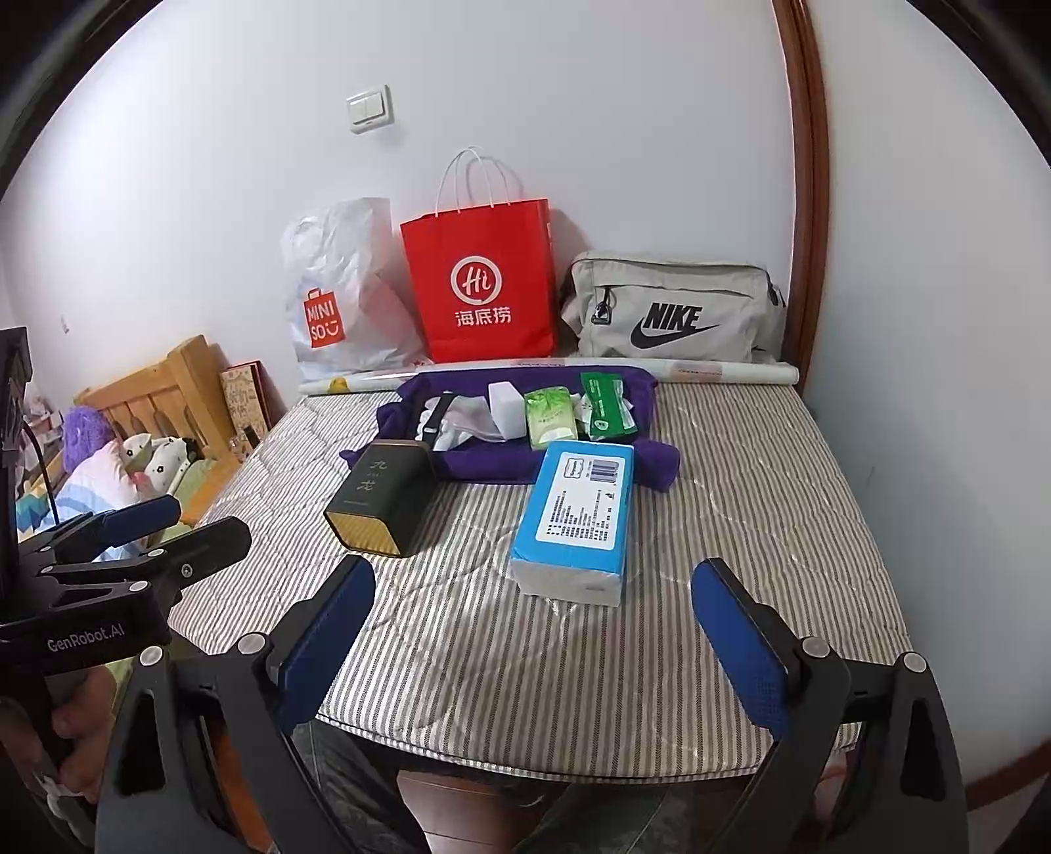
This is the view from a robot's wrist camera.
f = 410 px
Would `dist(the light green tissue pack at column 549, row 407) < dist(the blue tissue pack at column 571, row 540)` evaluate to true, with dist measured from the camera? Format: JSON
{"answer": "no"}
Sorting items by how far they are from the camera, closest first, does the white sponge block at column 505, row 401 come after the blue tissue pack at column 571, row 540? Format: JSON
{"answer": "yes"}
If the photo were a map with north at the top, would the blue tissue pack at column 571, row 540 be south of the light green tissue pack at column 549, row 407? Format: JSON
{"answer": "yes"}
